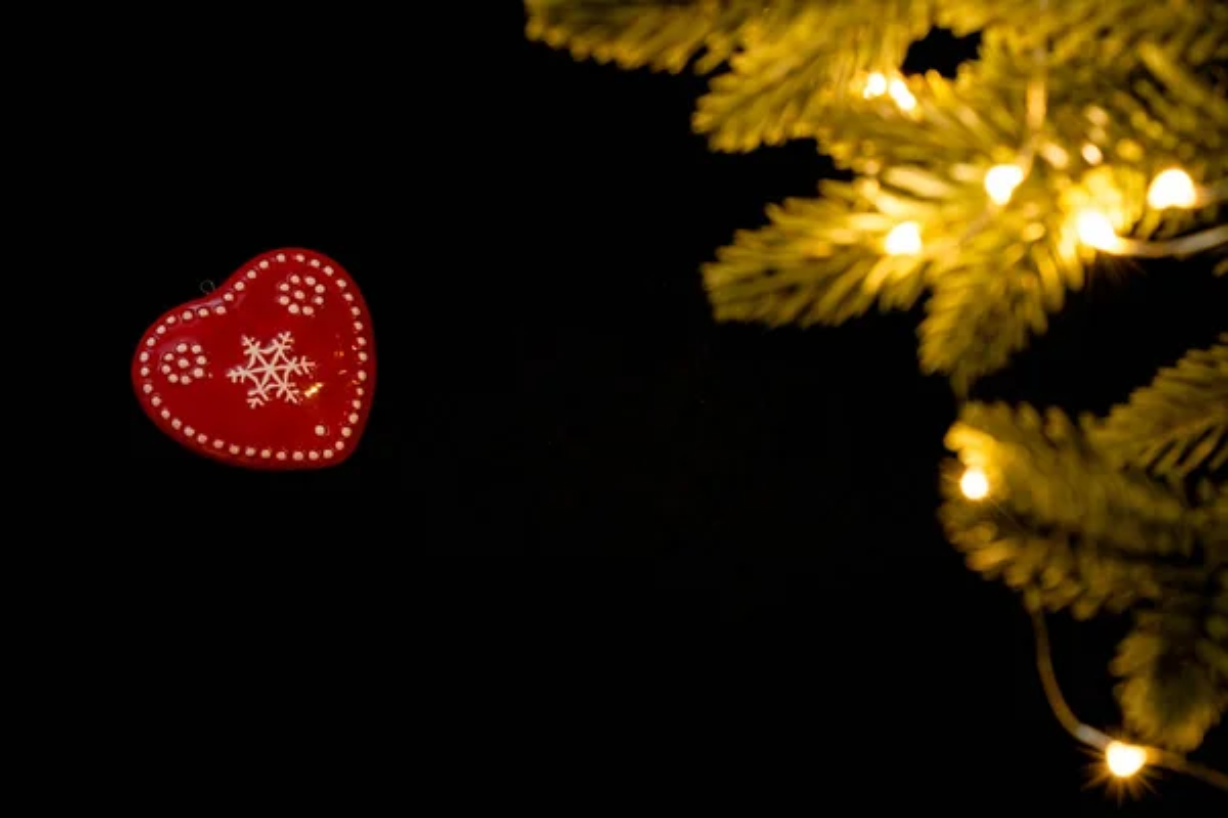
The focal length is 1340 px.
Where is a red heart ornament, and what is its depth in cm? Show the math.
Location: (265, 365)
Endpoints: (142, 405), (369, 330)
Apparent size = sqrt((369 - 142)^2 + (405 - 330)^2) = 239 px
Physical size: about 7.0 cm
Distance from the camera = focal length * physical size / apparent size = 1340 * 7.0 / 239 = 39.2 cm
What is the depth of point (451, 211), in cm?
40.5
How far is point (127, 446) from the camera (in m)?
0.40
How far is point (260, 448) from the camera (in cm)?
39.4
